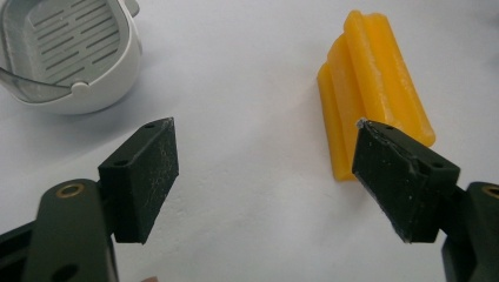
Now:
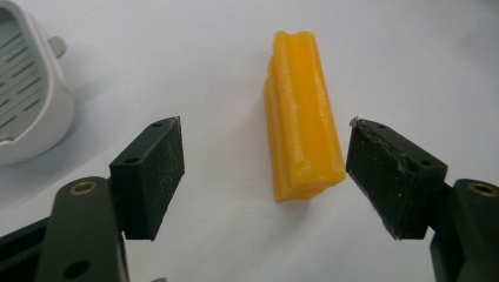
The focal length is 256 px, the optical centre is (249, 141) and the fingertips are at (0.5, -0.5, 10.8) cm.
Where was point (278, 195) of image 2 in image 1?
[337, 175]
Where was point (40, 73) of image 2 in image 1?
[117, 26]
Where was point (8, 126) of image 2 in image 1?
[78, 74]
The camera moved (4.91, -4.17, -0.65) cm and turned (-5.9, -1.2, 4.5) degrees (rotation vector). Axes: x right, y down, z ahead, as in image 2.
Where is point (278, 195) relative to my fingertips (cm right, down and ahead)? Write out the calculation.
Match in image 1: (337, 175)
Lens distortion: small
Corrected for the turn = (337, 175) rotated by (5.9, 1.2, -4.5) degrees = (344, 141)
Parallax in x = 344 - 278 = 66 px
Pixels from centre = 344 - 249 = 95 px
Depth = (focal length * move right - pixels from centre * move ahead) / parallax = (256 * 4.91 - 95 * (-0.65)) / 66 = (1256.96 - (-61.75)) / 66 = 1318.71 / 66 = 20.0 cm
Right of the camera = (x - centre x) * depth / focal length = (278 - 249) * 20.0 / 256 = 2.3 cm
Down from the camera = (y - centre y) * depth / focal length = (195 - 141) * 20.0 / 256 = 4.2 cm
Offset = (right, down, depth) - fingertips = (2.3, 4.2, 20.0) - (0.5, -0.5, 10.8) = (1.8, 4.7, 9.2) cm
Between the fingers? no
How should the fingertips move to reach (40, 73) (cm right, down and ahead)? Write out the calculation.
Match in image 1: (117, 26)
Lens distortion: small
Corrected for the turn = (117, 26) rotated by (5.9, 1.2, -4.5) degrees = (107, 5)
Parallax in y = 5 - 73 = -68 px
Pixels from centre = 5 - 141 = -136 px
Depth = (focal length * move down - pixels from centre * move ahead) / parallax = (256 * (-4.17) - (-136) * (-0.65)) / (-68) = (-1067.52 - 88.4) / (-68) = -1155.92 / (-68) = 17.0 cm
Right of the camera ~ -14.0 cm
Down from the camera ~ -4.6 cm
Offset = (right, down, depth) - fingertips = (-14.0, -4.6, 17.0) - (0.5, -0.5, 10.8) = (-14.5, -4.1, 6.2) cm
Between the fingers? no
